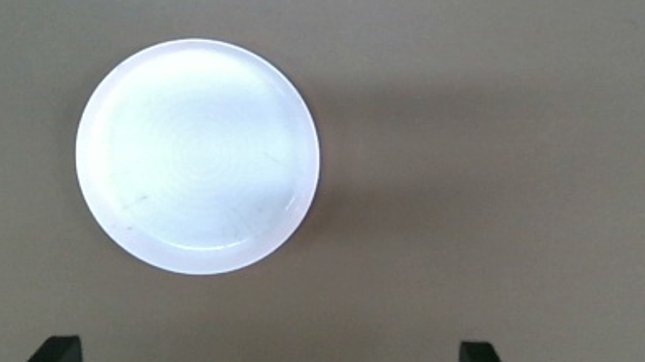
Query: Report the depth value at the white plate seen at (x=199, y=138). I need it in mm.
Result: 502 mm
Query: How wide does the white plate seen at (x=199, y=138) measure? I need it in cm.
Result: 18.4 cm
